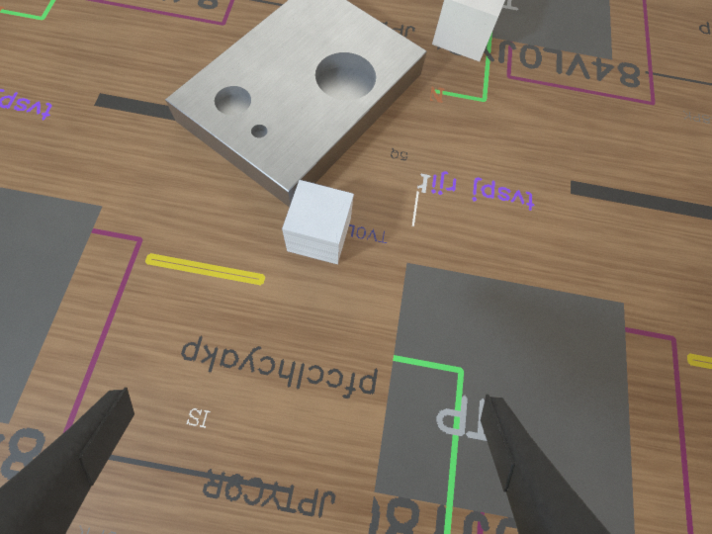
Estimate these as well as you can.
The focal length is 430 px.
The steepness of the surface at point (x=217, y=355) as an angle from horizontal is 0°.
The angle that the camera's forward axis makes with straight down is 20°.
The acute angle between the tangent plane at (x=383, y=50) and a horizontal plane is 0°.
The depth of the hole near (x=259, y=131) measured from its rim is 0.6 centimeters.
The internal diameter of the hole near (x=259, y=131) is 1.0 centimeters.
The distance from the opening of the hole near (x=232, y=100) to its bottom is 0.7 centimeters.
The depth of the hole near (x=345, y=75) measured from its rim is 1.2 centimeters.
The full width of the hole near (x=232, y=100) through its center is 2.2 centimeters.
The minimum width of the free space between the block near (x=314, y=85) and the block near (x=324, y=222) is 0.4 centimeters.
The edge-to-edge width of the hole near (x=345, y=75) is 3.8 centimeters.
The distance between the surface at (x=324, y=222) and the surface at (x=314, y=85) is 9.9 centimeters.
